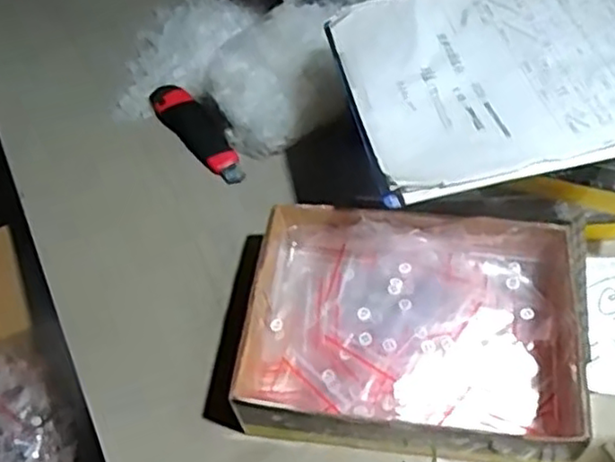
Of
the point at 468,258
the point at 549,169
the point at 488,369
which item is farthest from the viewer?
the point at 468,258

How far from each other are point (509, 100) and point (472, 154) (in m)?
0.076

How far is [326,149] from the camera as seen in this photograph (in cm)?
73.0

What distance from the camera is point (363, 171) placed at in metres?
0.741

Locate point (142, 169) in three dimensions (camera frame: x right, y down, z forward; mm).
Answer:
(-182, -69, 759)

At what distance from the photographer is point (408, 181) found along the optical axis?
0.470 meters

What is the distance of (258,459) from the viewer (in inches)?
21.57

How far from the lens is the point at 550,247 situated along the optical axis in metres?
0.563

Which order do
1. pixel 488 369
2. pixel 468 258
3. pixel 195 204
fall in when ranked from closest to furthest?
1. pixel 488 369
2. pixel 468 258
3. pixel 195 204

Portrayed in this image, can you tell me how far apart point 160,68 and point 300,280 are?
32.5 cm

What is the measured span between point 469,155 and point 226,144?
1.052ft

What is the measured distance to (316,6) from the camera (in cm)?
72.1

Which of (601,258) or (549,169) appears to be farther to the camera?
(601,258)

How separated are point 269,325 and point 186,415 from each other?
97 millimetres

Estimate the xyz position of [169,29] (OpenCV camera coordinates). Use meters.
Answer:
(-0.164, -0.242, 0.803)

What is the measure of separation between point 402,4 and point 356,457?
1.243ft

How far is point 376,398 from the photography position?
51.9 centimetres

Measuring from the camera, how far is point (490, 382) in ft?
1.718

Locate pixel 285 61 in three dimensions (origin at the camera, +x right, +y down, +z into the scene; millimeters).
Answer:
(-22, -170, 672)

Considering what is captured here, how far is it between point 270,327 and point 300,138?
8.78 inches

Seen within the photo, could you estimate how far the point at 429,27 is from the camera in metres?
0.567

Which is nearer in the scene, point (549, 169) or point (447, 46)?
point (549, 169)

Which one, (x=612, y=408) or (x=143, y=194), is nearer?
(x=612, y=408)
